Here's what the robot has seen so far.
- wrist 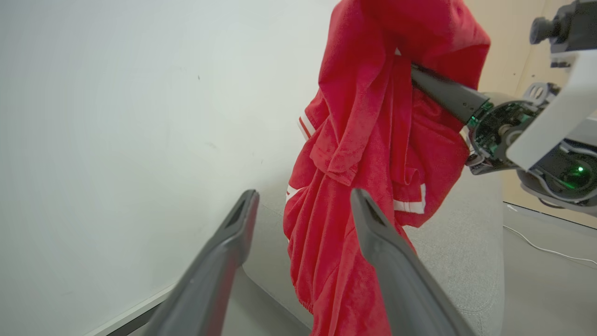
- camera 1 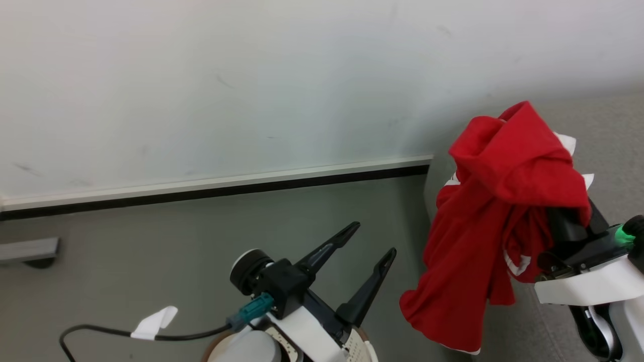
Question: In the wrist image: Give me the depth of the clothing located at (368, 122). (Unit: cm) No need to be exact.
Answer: 15 centimetres

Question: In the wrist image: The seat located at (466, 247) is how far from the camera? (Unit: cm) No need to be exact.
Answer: 43 centimetres

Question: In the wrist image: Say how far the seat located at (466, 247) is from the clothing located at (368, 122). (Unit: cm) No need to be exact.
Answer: 42 centimetres

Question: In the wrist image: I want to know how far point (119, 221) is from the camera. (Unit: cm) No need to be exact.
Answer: 46 centimetres

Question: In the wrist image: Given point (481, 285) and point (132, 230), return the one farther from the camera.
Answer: Point (132, 230)

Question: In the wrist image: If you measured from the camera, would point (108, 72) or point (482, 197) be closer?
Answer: Point (108, 72)

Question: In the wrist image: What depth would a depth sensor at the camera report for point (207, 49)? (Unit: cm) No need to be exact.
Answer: 50 centimetres

